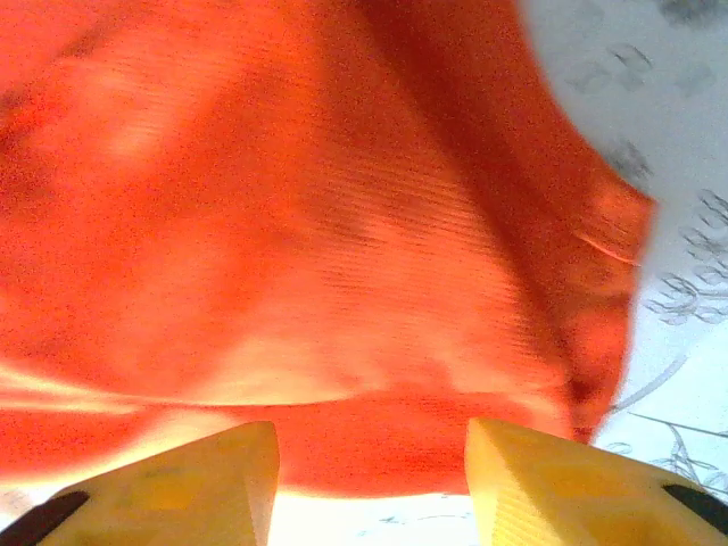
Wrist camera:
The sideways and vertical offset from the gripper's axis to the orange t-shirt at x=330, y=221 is 1 centimeter left and 4 centimeters up.
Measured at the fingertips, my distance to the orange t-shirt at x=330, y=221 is 5 centimeters.
